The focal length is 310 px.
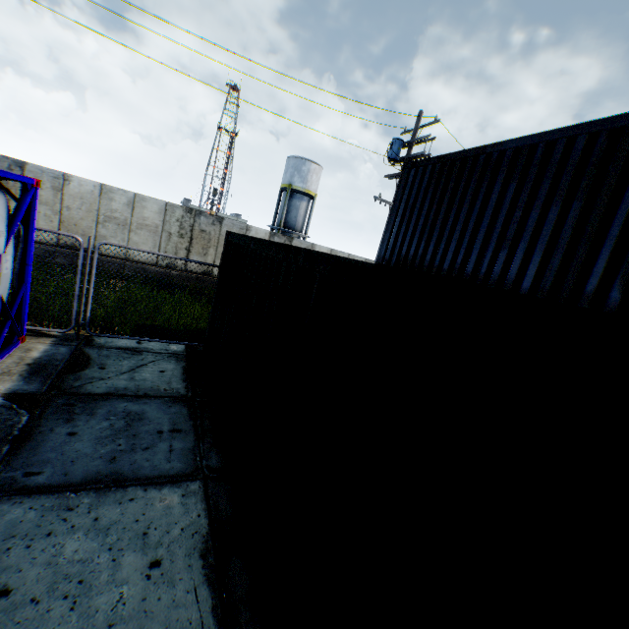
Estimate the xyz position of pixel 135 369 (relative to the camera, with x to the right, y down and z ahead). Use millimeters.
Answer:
(-3478, 1058, 6098)

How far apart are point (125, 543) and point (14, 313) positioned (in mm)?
4793

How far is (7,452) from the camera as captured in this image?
352cm

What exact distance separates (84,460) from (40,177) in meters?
13.4

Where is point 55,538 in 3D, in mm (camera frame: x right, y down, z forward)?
(-2298, 1984, 2791)

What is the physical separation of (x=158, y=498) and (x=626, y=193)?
709cm

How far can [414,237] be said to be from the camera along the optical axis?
7.89 meters

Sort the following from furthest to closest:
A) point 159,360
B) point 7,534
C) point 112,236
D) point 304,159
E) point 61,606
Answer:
point 304,159 → point 112,236 → point 159,360 → point 7,534 → point 61,606

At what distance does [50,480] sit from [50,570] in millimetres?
1071

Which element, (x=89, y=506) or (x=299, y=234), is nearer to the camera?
(x=89, y=506)

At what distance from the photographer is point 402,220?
8.38m

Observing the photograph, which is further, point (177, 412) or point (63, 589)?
point (177, 412)

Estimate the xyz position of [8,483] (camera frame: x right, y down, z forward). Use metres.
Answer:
(-3.09, 1.70, 3.18)

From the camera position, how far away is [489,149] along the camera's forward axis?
20.7 ft

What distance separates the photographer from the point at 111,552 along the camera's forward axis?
2793 millimetres

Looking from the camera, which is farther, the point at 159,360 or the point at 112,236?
the point at 112,236

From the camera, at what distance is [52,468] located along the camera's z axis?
11.4ft

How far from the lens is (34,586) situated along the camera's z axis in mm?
2422

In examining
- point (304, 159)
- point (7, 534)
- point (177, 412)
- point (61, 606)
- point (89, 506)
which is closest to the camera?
point (61, 606)

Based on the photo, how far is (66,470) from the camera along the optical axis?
350cm

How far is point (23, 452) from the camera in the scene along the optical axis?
358cm

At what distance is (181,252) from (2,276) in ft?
34.1

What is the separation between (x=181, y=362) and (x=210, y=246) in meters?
9.61
